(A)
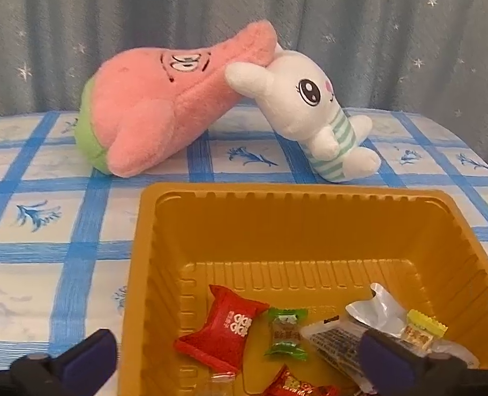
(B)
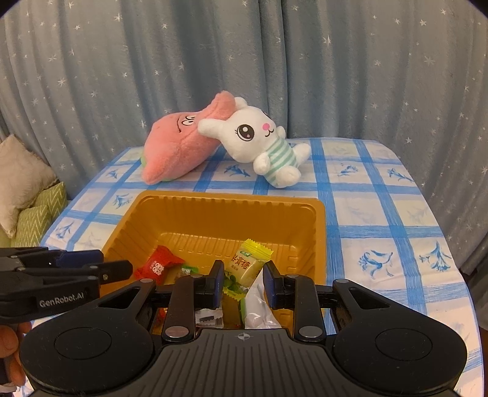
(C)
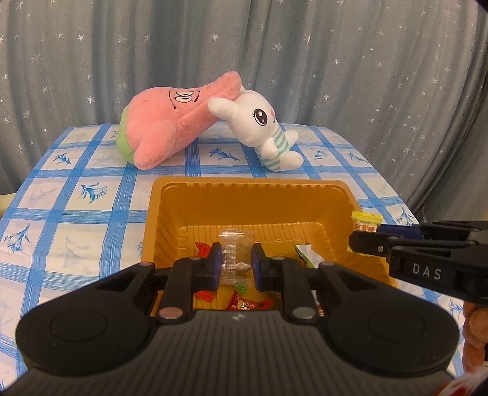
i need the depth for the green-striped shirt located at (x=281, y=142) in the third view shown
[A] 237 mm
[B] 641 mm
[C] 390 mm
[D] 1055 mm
[C] 390 mm
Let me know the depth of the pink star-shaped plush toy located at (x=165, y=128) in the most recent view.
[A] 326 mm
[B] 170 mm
[A] 326 mm
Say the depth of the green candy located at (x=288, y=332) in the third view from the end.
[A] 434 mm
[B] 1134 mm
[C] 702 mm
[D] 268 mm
[D] 268 mm
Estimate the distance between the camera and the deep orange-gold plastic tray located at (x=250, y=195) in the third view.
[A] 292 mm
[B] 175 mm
[A] 292 mm
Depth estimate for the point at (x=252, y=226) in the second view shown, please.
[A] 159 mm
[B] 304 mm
[B] 304 mm
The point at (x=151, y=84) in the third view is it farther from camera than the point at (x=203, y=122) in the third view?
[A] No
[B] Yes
[B] Yes
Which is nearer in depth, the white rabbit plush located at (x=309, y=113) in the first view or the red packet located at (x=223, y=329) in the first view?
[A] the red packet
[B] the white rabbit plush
[A] the red packet
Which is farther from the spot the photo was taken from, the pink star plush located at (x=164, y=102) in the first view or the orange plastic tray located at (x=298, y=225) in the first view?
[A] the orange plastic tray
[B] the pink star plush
[B] the pink star plush
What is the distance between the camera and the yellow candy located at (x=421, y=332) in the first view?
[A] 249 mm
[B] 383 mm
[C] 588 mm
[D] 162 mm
[A] 249 mm
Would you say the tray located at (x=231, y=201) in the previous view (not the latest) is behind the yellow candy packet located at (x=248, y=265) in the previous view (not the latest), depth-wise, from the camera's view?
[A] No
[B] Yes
[B] Yes
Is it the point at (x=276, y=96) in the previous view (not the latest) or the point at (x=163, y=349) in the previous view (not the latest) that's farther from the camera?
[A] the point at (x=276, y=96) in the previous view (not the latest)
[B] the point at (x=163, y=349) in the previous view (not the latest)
[A] the point at (x=276, y=96) in the previous view (not the latest)
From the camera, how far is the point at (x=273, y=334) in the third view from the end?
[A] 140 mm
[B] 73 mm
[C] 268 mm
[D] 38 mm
[C] 268 mm
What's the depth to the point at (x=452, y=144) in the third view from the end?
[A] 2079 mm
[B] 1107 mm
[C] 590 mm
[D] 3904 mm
[C] 590 mm
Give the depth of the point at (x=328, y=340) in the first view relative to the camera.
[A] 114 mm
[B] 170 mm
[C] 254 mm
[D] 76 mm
[C] 254 mm
